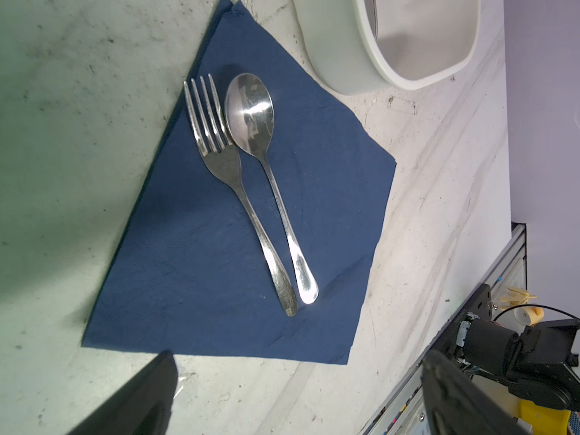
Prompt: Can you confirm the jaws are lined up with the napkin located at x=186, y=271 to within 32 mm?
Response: no

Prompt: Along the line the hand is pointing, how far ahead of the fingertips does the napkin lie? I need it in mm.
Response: about 69 mm

